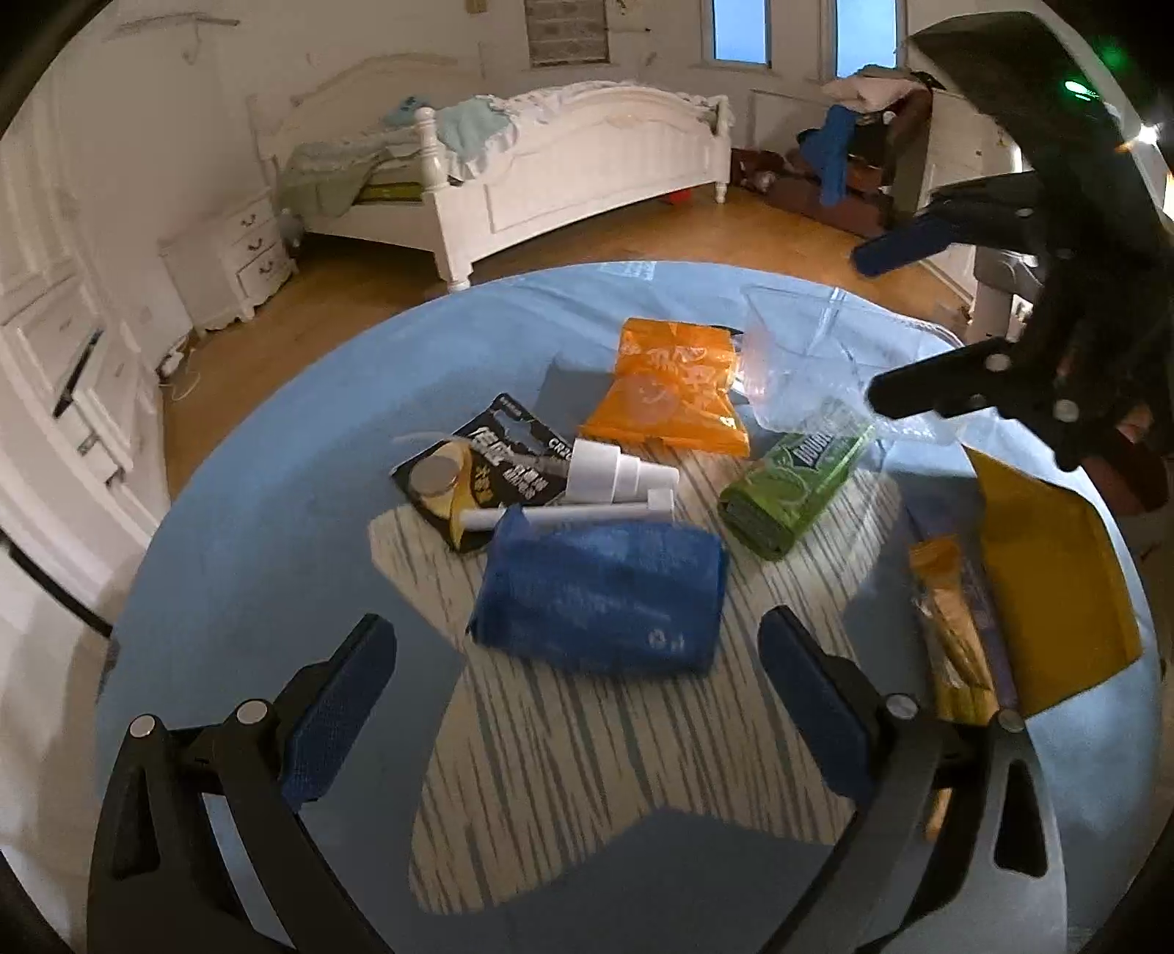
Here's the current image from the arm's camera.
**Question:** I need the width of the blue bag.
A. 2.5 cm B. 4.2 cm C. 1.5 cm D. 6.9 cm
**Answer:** B.

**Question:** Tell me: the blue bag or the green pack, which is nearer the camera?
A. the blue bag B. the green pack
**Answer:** A.

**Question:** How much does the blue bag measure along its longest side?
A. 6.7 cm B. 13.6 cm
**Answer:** A.

